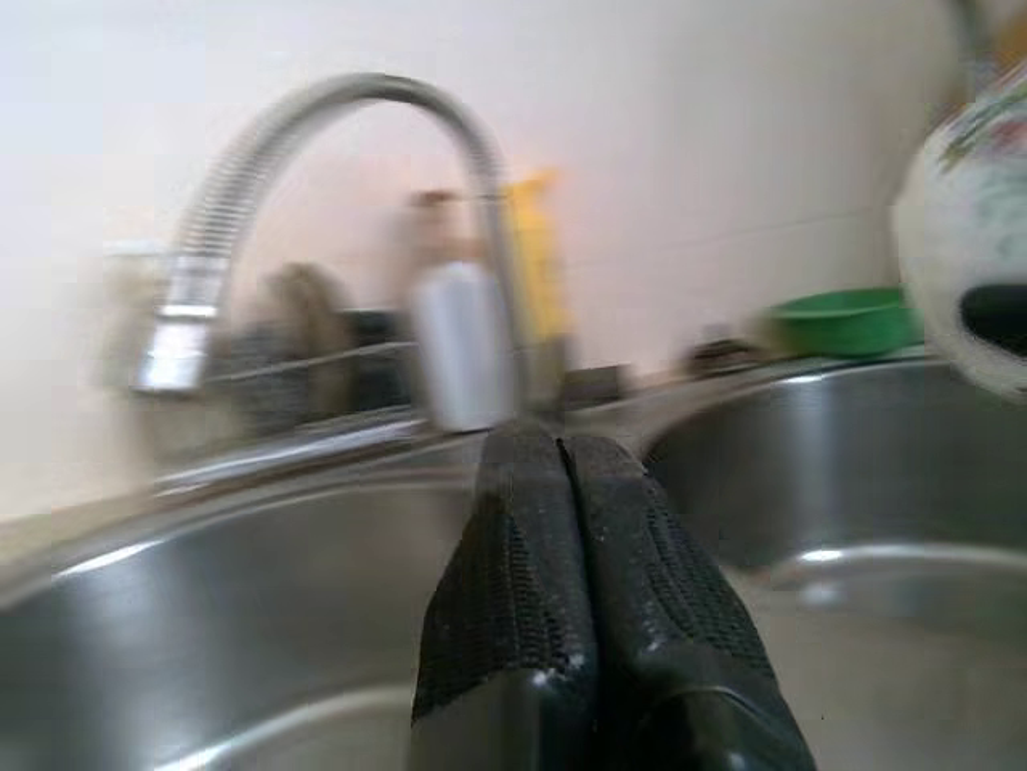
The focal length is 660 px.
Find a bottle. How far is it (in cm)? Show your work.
Position in the image: (461, 336)
Endpoints: (432, 193), (481, 428)
Size in the image = sqrt((481 - 432)**2 + (428 - 193)**2) = 240 px
Physical size ~ 18.2 cm
Depth = focal length * physical size / size in the image = 660 * 18.2 / 240 = 50.0 cm
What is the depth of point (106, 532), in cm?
43.5
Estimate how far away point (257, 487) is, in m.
0.47
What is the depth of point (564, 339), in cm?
55.5
